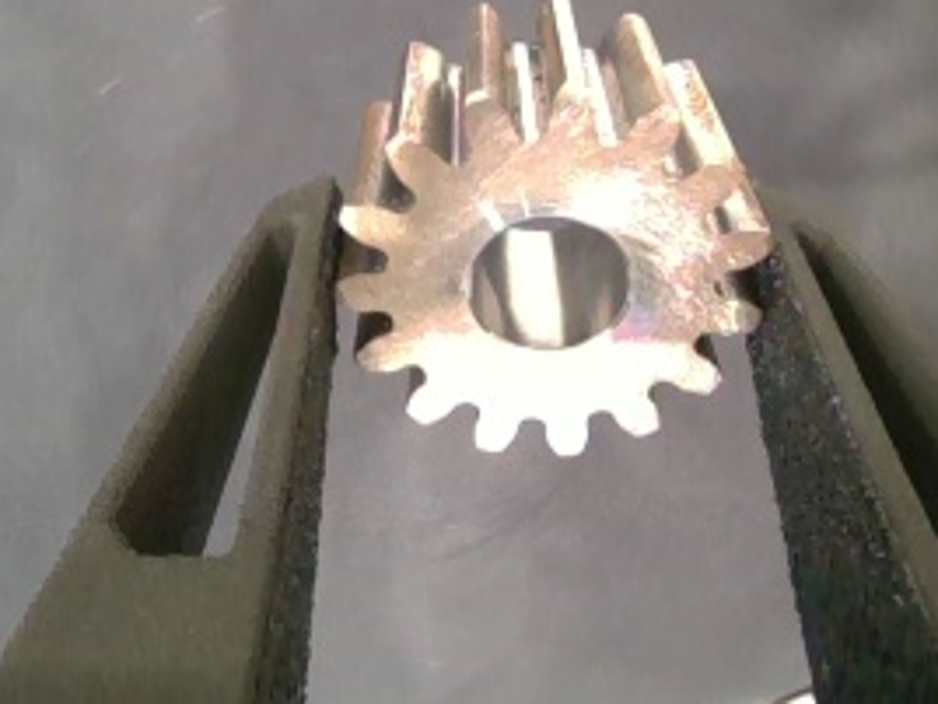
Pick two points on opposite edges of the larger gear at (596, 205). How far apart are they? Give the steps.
Actual size ≈ 3.8 cm
Endpoints: (366, 315), (730, 142)
Size in pixels = √((730 - 366)² + (315 - 142)²) = 403 px
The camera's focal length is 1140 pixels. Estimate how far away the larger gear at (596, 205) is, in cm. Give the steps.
Distance from the camera = focal length · actual size / size in pixels = 1140 · 3.8 / 403 = 10.7 cm
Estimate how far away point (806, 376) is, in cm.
9.9
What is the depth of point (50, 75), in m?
0.22
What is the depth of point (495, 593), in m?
0.29
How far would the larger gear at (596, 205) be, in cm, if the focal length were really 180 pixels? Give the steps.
Distance from the camera = focal length · actual size / size in pixels = 180 · 3.8 / 403 = 1.7 cm
